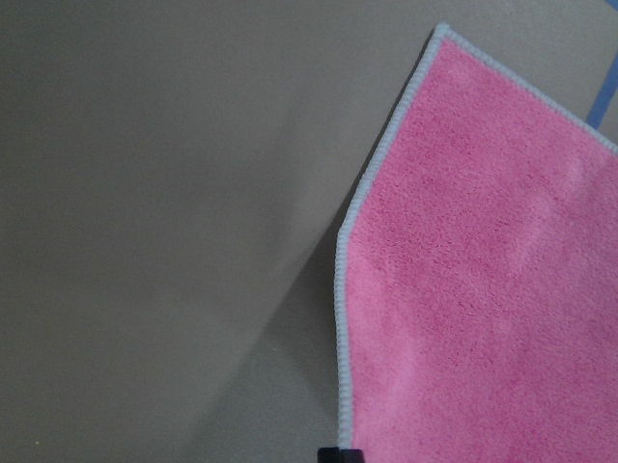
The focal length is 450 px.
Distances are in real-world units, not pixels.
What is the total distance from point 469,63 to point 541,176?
7.5cm

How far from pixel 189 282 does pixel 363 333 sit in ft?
0.296

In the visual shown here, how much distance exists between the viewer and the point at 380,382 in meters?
0.227

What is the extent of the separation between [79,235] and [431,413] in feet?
0.645

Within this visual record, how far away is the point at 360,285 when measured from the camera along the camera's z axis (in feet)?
0.749

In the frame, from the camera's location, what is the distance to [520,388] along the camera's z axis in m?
0.250

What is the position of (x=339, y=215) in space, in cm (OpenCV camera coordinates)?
(1.6, -0.9, 23.3)

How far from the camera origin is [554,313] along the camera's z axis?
25.8cm

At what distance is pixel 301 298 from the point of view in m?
0.231

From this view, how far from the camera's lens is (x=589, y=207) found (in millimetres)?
263

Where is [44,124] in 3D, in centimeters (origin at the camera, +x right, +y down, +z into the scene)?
(-11.9, -4.9, 20.2)

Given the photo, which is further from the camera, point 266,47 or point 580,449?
point 580,449

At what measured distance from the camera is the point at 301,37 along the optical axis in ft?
0.734

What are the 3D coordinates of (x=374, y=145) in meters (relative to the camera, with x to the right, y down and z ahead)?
(0.034, -0.046, 0.235)

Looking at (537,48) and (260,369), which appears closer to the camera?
(260,369)

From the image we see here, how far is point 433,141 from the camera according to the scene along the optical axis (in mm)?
239

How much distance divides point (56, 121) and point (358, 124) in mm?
144

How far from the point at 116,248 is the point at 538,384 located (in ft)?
0.782

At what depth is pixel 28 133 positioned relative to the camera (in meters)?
0.200

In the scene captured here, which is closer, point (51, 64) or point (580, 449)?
point (51, 64)
